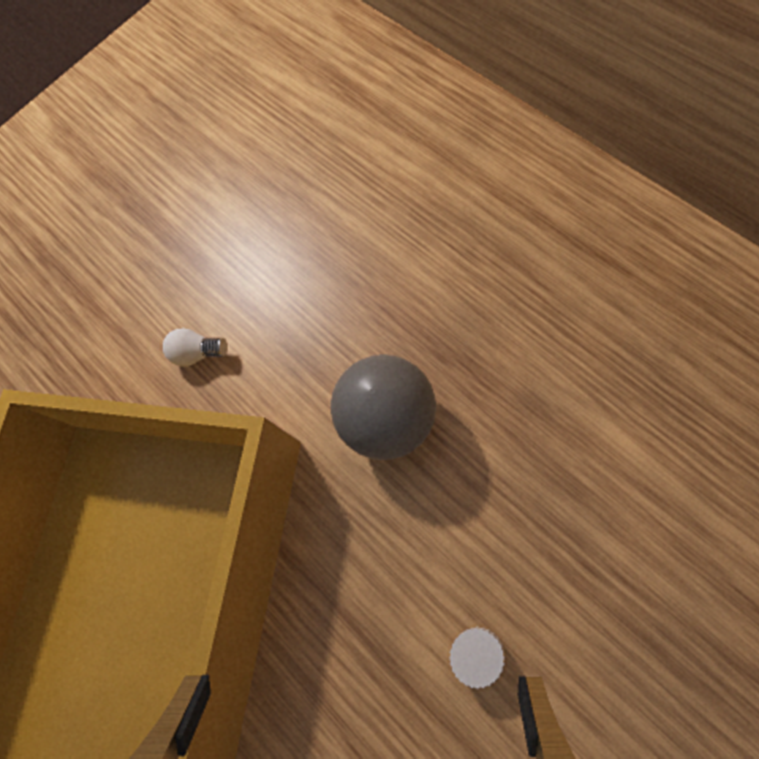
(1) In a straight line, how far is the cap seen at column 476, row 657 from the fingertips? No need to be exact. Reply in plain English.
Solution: Right now, the cap seen at column 476, row 657 is 19 centimeters from the gripper tips.
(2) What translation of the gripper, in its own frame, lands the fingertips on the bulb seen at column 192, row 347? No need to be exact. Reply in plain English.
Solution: In the end effector's own frame, reaching the bulb seen at column 192, row 347 takes a move of 13 centimeters left, 0 centimeters up and 26 centimeters forward.
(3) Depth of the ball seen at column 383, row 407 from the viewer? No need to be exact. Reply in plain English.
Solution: The range from the camera to the ball seen at column 383, row 407 is 30 centimeters.
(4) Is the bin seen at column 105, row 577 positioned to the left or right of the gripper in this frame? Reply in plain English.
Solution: Relative to the gripper, the bin seen at column 105, row 577 is on the left.
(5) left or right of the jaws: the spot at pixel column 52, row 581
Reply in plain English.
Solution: Aligning the TCP with the spot at pixel column 52, row 581 requires a shift to the left.
